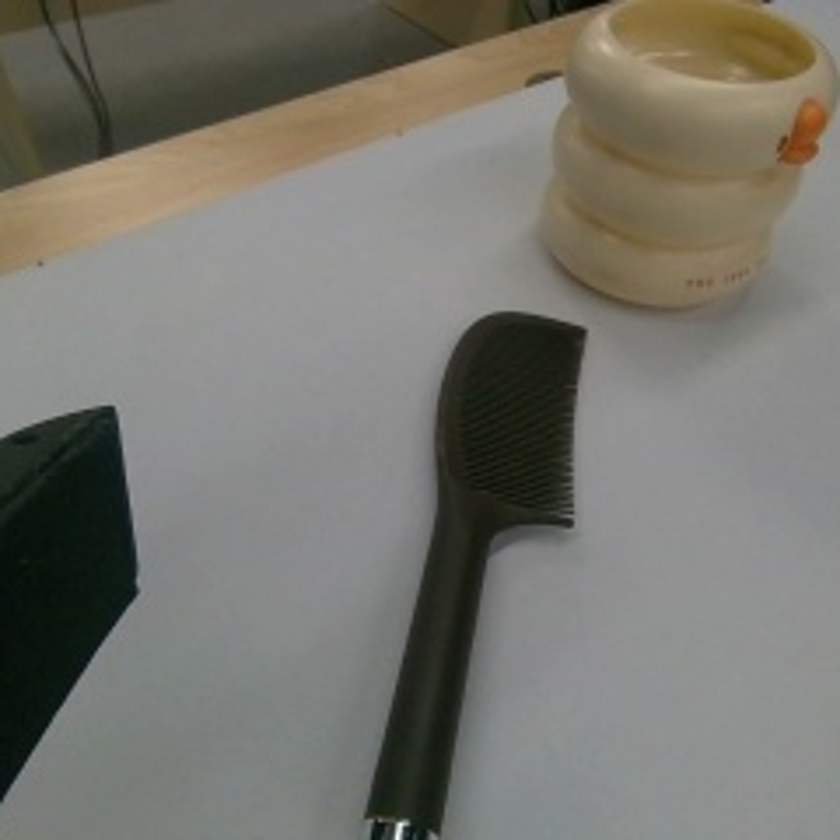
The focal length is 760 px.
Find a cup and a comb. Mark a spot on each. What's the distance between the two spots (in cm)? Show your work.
Cup: pixel (705, 85), depth ≈ 26.1 cm
Comb: pixel (509, 393), depth ≈ 28.8 cm
Gap in the image plane ≈ 12.4 cm
Depth gap = 28.8 - 26.1 = 2.7 cm
Distance = sqrt(gap in the image plane^2 + depth gap^2) = sqrt(12.4^2 + 2.7^2) = 12.7 cm
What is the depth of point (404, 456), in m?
0.28
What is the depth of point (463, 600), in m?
0.22
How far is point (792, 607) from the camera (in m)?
0.24
